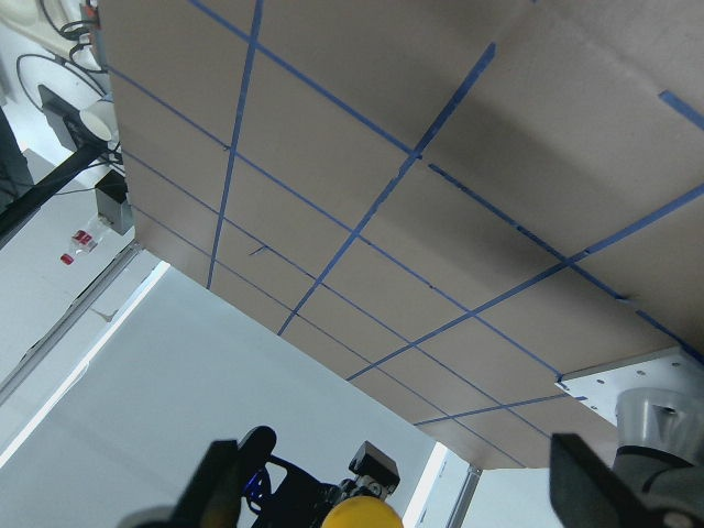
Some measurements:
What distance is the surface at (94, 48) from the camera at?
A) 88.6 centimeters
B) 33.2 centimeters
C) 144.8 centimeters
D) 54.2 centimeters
A
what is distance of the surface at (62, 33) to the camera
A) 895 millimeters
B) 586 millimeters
A
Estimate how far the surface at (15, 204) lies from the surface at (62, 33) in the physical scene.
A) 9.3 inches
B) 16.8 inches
B
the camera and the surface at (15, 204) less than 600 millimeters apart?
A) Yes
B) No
B
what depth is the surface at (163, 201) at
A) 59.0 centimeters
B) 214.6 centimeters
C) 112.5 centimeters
C
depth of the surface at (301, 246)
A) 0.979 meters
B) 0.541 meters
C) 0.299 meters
A
